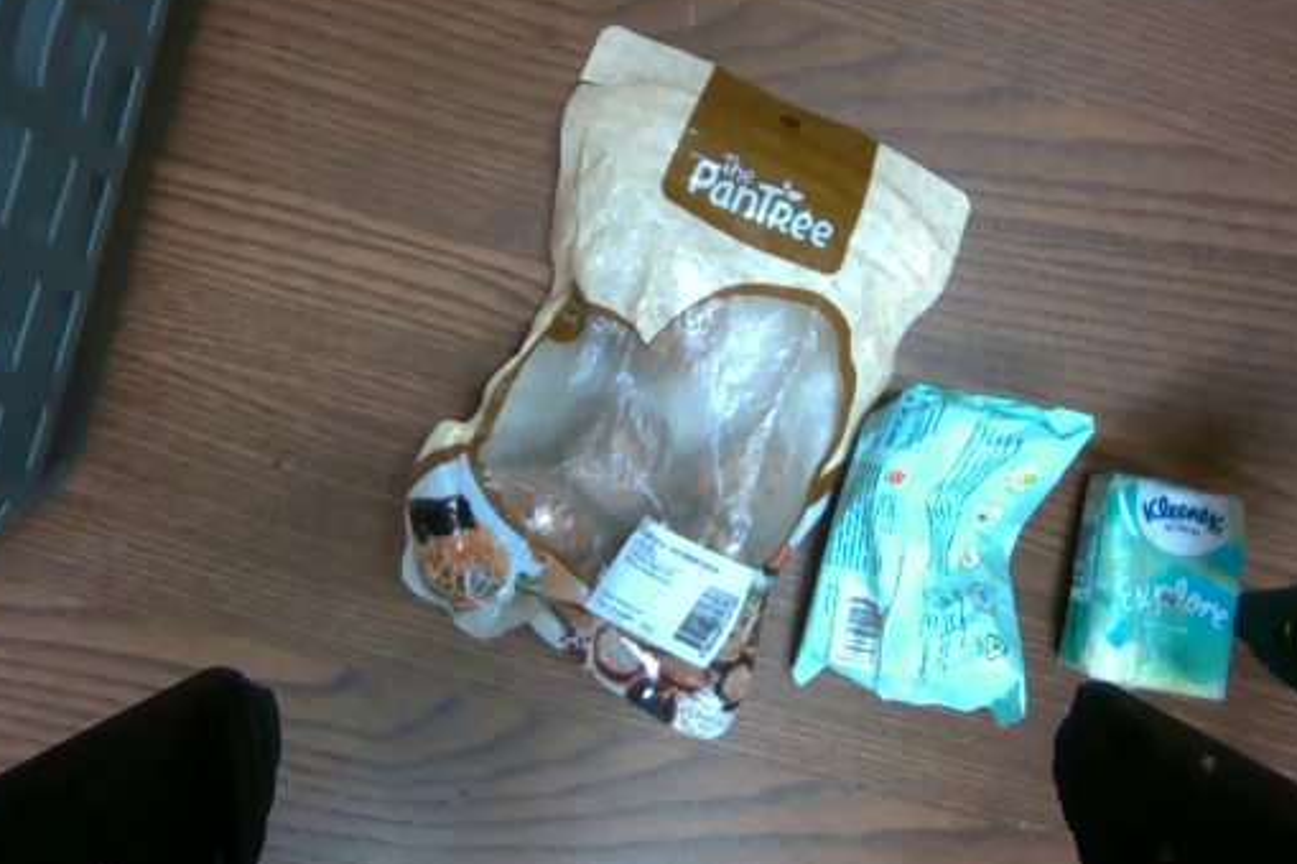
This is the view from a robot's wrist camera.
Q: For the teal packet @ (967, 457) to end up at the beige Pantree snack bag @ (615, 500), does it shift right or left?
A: left
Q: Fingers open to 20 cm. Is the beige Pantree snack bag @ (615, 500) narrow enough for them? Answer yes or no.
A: yes
